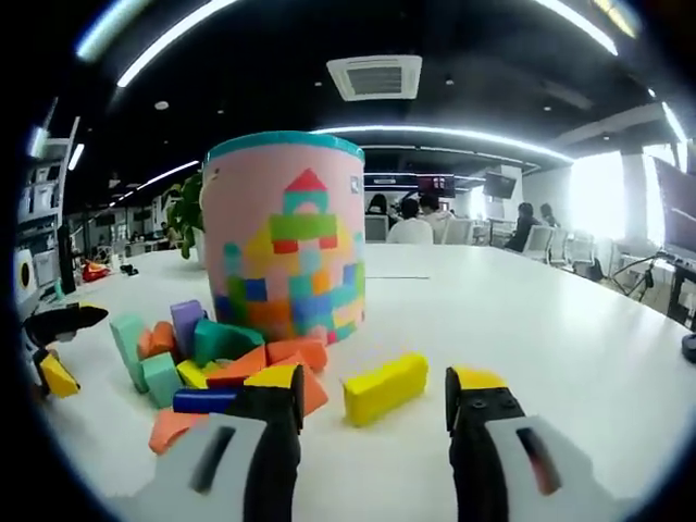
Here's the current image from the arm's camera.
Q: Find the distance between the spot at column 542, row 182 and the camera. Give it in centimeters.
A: Maybe 417.0 centimeters.
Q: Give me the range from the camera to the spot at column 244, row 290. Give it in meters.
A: Looks like 0.178 meters.
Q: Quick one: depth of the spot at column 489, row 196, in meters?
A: Roughly 2.991 meters.
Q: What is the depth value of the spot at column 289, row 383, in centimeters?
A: Approximately 8.4 centimeters.
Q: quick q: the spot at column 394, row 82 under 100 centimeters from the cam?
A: No
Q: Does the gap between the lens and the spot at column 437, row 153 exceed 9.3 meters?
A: No
